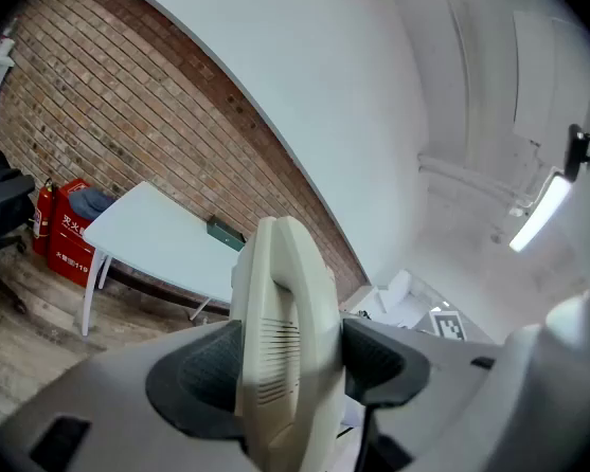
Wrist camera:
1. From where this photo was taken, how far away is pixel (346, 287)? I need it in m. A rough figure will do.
Roughly 2.57 meters.
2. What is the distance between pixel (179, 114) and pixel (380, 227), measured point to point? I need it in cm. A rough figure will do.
Roughly 213 centimeters.
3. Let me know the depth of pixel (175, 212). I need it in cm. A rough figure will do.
Roughly 74 centimeters.
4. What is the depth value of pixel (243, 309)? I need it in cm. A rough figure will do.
Roughly 9 centimeters.
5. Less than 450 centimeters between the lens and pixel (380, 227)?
Yes.
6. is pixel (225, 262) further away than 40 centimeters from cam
Yes.
